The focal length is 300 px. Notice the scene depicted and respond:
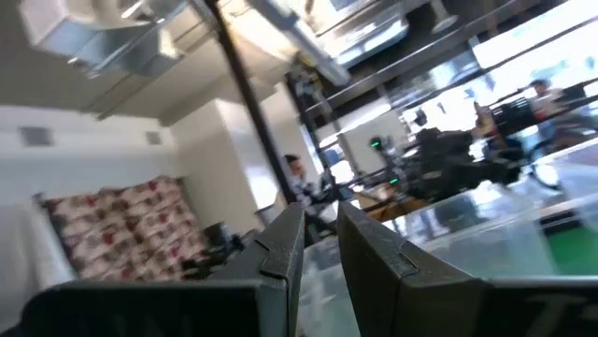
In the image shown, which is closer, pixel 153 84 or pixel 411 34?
pixel 153 84

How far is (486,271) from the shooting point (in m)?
0.402

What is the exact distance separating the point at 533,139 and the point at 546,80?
26.84 inches

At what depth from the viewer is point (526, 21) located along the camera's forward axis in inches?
134.40

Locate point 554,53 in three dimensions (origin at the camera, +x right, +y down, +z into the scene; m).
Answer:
(2.864, -1.256, 3.345)

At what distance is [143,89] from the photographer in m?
3.172

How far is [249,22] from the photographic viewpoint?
2.828 metres

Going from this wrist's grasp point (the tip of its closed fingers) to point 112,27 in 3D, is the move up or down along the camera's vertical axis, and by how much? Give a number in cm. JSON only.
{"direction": "up", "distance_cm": 86.5}

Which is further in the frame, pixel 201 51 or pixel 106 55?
pixel 201 51

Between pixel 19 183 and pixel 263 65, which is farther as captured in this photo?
pixel 263 65

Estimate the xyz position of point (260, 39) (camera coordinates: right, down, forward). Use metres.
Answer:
(-0.382, -1.310, 3.127)

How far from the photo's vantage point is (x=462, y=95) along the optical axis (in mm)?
3627

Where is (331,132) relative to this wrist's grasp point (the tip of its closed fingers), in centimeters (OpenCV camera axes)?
(32.7, -36.2, 292.0)

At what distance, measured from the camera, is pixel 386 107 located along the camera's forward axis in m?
3.857

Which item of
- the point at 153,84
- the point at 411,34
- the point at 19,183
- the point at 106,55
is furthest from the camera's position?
the point at 411,34

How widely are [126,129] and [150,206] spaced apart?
1078mm

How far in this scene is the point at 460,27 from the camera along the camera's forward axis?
11.649 feet

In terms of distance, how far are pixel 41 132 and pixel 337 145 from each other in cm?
277.0

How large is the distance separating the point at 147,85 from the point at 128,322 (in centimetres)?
358.3

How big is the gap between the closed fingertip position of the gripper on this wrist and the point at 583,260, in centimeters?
55.1

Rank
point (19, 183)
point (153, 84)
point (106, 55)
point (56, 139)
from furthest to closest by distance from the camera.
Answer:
point (153, 84)
point (56, 139)
point (19, 183)
point (106, 55)

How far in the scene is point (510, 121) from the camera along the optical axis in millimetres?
3335

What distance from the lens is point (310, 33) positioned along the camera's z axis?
8.364 ft

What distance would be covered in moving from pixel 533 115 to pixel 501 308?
4113mm

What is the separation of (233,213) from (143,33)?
89.42 inches

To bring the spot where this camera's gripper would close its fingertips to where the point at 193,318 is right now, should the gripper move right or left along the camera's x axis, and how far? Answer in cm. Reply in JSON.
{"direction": "left", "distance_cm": 2.3}

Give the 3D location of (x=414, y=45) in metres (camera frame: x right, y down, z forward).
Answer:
(1.445, -1.497, 3.727)
